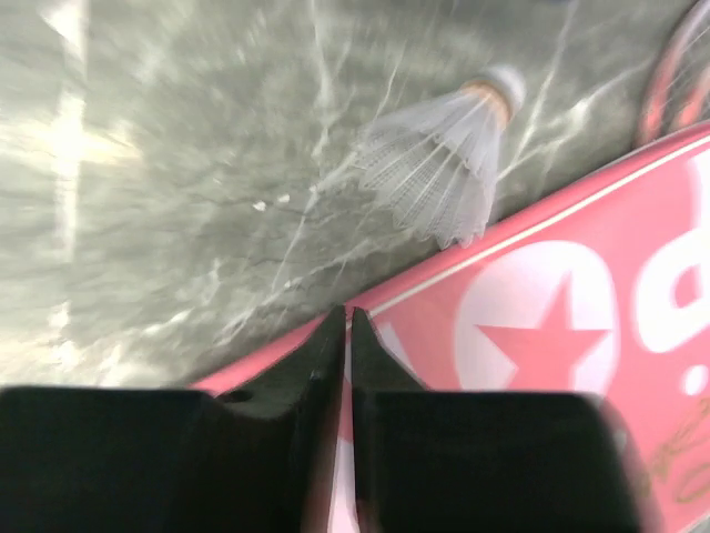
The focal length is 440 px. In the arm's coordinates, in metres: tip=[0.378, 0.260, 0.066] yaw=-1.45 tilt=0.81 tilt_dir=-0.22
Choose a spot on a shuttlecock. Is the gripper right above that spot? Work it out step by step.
Shuttlecock: at (427, 156)
Going straight down, the gripper lands at: (317, 293)
Offset right in the image ≈ 0.053 m
Offset up in the image ≈ 0.061 m
Image right, in the arm's axes = (cos(yaw), sin(yaw)) = (cos(-1.45), sin(-1.45)) = (0.121, -0.993)
Image up, in the arm's axes = (-sin(yaw), cos(yaw)) = (0.993, 0.121)
Move = offset right × image right + offset up × image up = 0.053 × (0.121, -0.993) + 0.061 × (0.993, 0.121) = (0.067, -0.045) m
Goal = tip + move = (0.378, 0.260) + (0.067, -0.045) = (0.445, 0.215) m
Distance to move = √(0.067² + (-0.045)²) = 0.081 m
Lined up (within 0.02 m)? 0.081 ≥ 0.02, so no
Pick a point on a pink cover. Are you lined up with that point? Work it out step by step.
Pink cover: at (582, 294)
Going straight down, the gripper lands at: (317, 293)
Offset right in the image ≈ 0.117 m
Offset up in the image ≈ -0.003 m
Image right, in the arm's axes = (cos(yaw), sin(yaw)) = (cos(-1.45), sin(-1.45)) = (0.121, -0.993)
Image up, in the arm's axes = (-sin(yaw), cos(yaw)) = (0.993, 0.121)
Move = offset right × image right + offset up × image up = 0.117 × (0.121, -0.993) + (-0.003) × (0.993, 0.121) = (0.011, -0.117) m
Goal = tip + move = (0.378, 0.260) + (0.011, -0.117) = (0.389, 0.143) m
Distance to move = √(0.011² + (-0.117)²) = 0.118 m
Lined up (within 0.02 m)? 0.118 ≥ 0.02, so no
